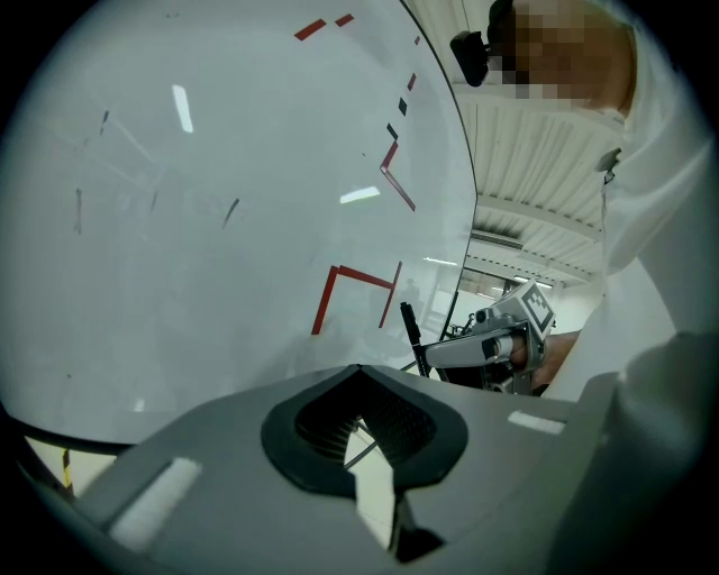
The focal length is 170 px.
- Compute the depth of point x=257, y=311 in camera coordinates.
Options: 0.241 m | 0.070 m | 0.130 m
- 0.130 m
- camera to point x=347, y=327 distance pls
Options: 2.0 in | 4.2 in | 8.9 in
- 8.9 in
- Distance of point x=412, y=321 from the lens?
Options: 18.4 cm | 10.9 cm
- 18.4 cm
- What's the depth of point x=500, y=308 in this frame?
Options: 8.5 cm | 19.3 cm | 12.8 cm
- 19.3 cm
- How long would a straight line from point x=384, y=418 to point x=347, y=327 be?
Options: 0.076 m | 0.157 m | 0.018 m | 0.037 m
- 0.157 m
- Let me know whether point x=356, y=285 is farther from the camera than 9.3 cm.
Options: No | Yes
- Yes
